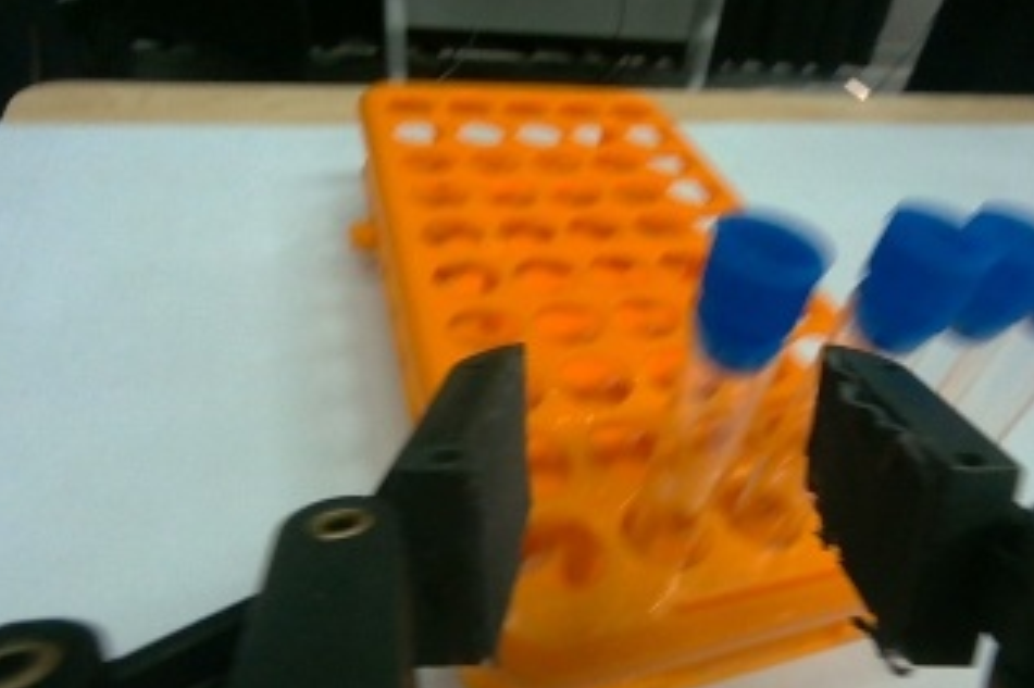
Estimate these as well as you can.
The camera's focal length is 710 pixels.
**Would cropping away the right half of this picture keep the blue-capped tube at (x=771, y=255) in view?**
no

**If you read the photo like a line of English text, does the blue-capped tube come after or before the middle?**
after

**When adding a border on one side to centre the cap at (x=924, y=269), which side is left without a border, left or right?**
left

